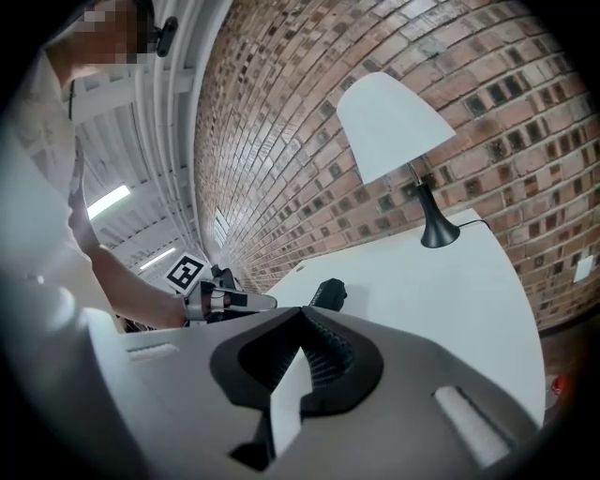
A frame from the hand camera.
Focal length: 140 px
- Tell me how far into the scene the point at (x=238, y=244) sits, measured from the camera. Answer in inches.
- It's roughly 61.7 in from the lens.
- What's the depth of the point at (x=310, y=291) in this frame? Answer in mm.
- 445 mm.
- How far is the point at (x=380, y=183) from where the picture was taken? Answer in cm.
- The depth is 39.0 cm.
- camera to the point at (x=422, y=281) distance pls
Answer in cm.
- The point at (x=422, y=281) sits about 20.4 cm away.
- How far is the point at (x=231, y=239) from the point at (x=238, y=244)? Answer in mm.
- About 212 mm apart.
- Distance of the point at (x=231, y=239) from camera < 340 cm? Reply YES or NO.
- YES
